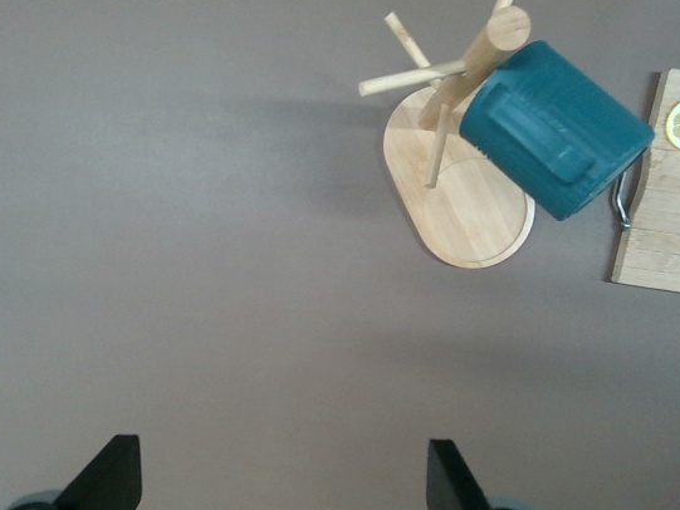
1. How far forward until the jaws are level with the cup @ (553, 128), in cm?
Approximately 13.9 centimetres.
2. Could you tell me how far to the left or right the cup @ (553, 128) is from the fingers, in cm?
15.3 centimetres right, approximately.
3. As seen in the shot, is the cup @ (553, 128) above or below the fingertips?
In the shot, the cup @ (553, 128) is above the fingertips.
